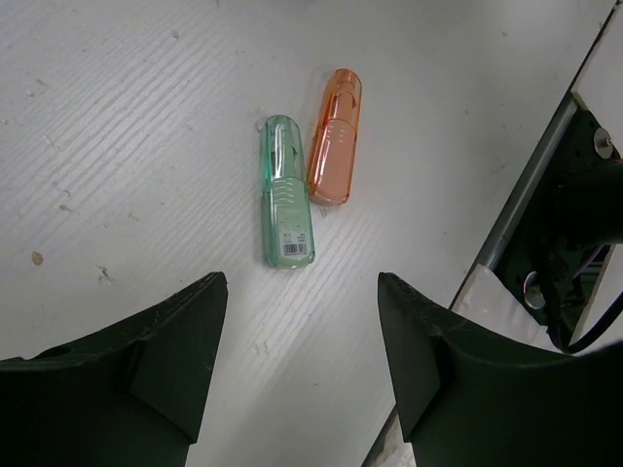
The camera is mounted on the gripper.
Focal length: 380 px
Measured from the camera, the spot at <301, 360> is 216 mm away.
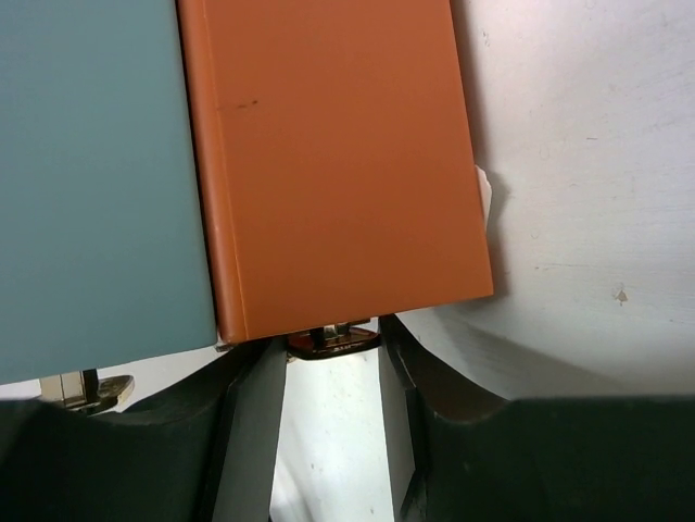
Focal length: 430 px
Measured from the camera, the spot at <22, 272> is 77 mm away.
